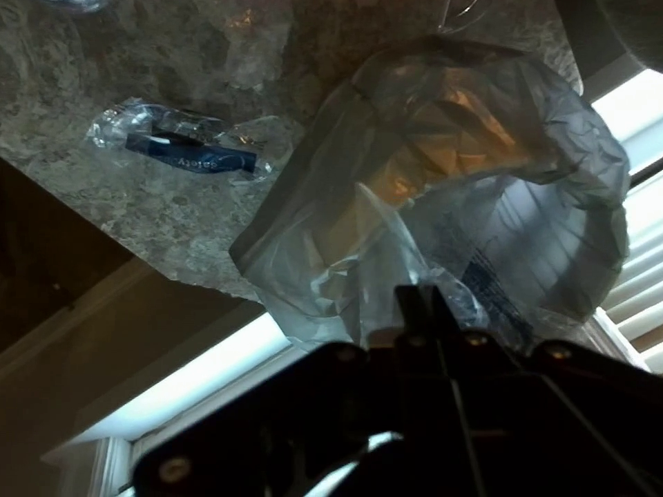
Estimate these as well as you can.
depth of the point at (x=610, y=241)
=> Around 0.358 metres.
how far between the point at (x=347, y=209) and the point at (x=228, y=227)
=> Around 0.328 metres.
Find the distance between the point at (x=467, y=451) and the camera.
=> Its depth is about 0.081 metres.
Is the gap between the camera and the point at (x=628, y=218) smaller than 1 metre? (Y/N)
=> Y
